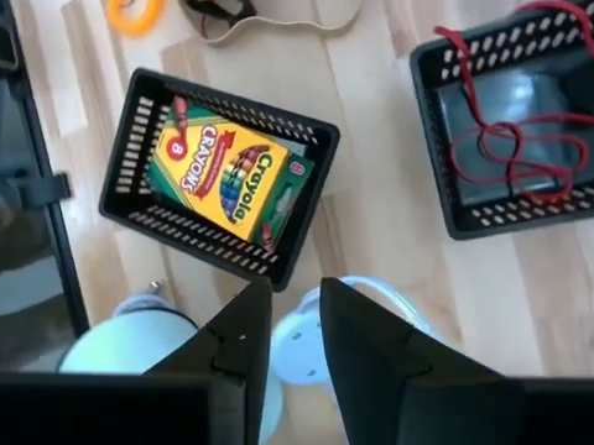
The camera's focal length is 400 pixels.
Prompt: how much left or right till im lined up with the yellow-and-green crayon box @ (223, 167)
a) 3.6 centimeters left
b) 3.6 centimeters right
Response: a) 3.6 centimeters left

Prompt: What's the remaining forward stroke to the yellow-and-green crayon box?
a) 9.0 centimeters
b) 13.0 centimeters
c) 18.9 centimeters
Response: c) 18.9 centimeters

